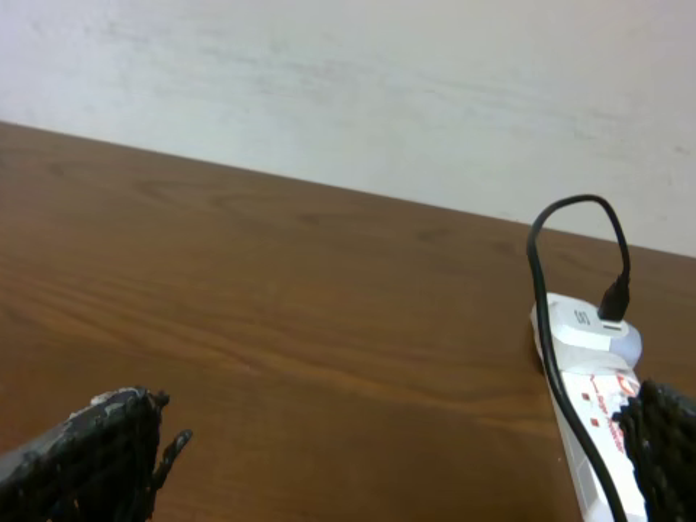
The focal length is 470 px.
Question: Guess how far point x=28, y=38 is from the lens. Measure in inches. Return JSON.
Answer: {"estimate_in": 24.2}

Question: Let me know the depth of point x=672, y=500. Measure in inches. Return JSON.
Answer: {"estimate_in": 2.9}

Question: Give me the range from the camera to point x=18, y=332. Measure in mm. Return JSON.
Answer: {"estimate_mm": 347}

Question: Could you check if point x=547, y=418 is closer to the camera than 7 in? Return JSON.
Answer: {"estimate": false}

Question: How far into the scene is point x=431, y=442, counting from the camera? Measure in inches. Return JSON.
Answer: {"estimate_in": 11.4}

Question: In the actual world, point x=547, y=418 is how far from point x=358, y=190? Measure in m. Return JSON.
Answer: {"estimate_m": 0.389}

